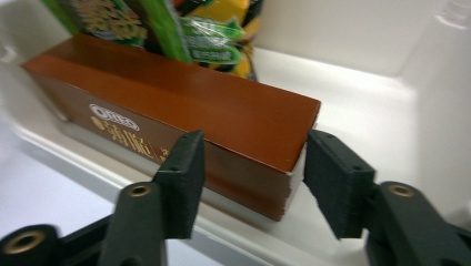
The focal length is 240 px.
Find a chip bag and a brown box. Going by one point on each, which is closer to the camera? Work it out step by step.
Chip bag: at (200, 31), depth ~ 17.3 cm
Brown box: at (141, 96), depth ~ 13.5 cm
Comparison: 13.5 < 17.3
Answer: brown box
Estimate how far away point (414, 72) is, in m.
0.198
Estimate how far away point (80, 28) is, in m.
0.181
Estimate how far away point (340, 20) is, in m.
0.209
